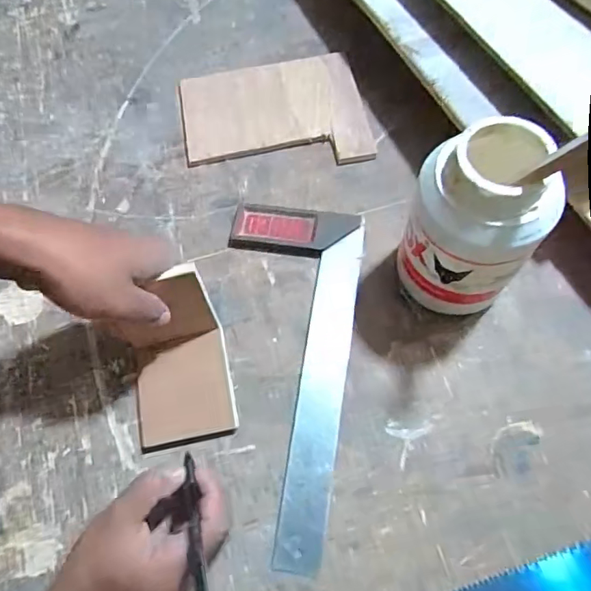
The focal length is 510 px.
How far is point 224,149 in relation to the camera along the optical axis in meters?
0.530

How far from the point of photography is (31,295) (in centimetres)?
47.9

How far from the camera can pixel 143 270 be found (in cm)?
34.9

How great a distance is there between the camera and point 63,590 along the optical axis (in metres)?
0.324

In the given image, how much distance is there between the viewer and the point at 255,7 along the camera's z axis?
24.69 inches

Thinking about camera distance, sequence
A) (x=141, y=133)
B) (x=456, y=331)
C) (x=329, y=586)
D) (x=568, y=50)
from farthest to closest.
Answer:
(x=568, y=50) → (x=141, y=133) → (x=456, y=331) → (x=329, y=586)

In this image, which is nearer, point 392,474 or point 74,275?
point 74,275

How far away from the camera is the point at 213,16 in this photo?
624 millimetres

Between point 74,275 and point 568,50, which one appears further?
point 568,50

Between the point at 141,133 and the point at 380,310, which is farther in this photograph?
the point at 141,133

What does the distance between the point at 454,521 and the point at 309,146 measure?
0.371 meters

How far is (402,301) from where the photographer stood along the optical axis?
449 millimetres

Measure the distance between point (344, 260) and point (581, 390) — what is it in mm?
223

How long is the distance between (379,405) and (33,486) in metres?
0.288

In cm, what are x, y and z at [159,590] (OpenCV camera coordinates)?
(-8.2, 17.9, 30.6)

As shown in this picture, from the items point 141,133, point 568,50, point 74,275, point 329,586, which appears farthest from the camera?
point 568,50

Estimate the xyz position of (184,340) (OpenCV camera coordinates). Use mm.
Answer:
(-97, 40, 440)

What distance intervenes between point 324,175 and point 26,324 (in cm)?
31.9

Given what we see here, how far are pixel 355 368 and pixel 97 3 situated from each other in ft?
1.875

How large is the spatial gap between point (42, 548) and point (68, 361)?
0.148m

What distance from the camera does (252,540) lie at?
38.2cm

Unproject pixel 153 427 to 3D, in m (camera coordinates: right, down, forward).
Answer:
(-0.115, 0.107, 0.411)

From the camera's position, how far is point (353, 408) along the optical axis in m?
0.421
